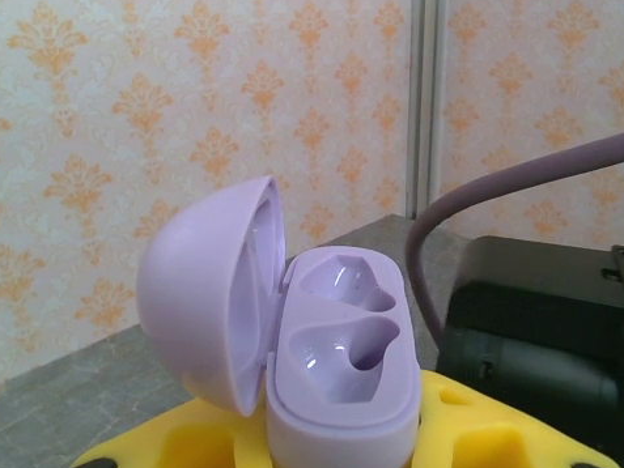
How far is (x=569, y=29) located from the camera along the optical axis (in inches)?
22.89

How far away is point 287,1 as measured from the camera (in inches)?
22.11

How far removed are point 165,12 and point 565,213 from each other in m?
0.53

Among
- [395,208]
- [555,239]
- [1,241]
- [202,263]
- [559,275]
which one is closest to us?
[202,263]

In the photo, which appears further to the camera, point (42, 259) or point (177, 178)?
point (177, 178)

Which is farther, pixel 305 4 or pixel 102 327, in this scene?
pixel 305 4

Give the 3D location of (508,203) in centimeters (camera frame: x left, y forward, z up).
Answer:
(-27.8, 71.4, 4.4)

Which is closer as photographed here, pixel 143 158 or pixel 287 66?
pixel 143 158

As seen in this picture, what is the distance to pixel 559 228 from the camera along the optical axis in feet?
2.20

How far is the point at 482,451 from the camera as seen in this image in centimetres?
7.0

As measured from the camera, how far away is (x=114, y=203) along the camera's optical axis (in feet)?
1.63

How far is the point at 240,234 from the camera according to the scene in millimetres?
67

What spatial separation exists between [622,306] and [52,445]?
0.41 meters

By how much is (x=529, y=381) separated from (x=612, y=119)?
0.55 metres

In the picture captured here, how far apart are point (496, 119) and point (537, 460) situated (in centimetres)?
68.9

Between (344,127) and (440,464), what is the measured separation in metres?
0.64

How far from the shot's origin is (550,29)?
0.60 meters

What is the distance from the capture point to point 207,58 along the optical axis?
1.701 ft

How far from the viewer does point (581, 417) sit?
5.69 inches

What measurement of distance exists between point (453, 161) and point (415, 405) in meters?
0.74

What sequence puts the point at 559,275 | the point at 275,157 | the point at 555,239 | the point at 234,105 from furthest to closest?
the point at 555,239 → the point at 275,157 → the point at 234,105 → the point at 559,275

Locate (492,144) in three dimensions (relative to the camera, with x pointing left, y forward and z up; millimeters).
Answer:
(-253, 704, 126)

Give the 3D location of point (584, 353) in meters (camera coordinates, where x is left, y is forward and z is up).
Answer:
(-0.079, 0.146, -0.035)
